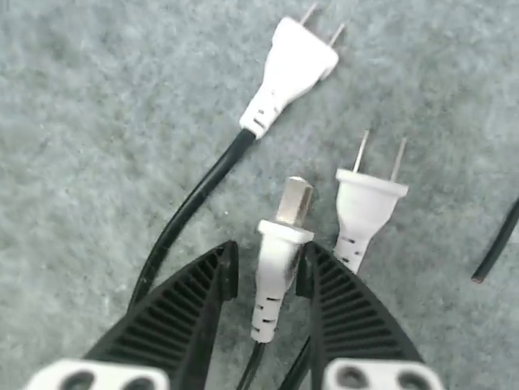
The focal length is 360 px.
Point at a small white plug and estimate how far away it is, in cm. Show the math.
Position in the image: (284, 233)
Edges: (253, 313), (305, 181)
Size in the image = sqrt((305 - 253)^2 + (313 - 181)^2) = 142 px
Actual size: about 5.1 cm
Distance from the camera = focal length * actual size / size in the image = 360 * 5.1 / 142 = 12.9 cm
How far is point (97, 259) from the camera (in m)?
0.125
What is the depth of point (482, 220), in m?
0.159
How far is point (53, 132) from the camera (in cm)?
12.6
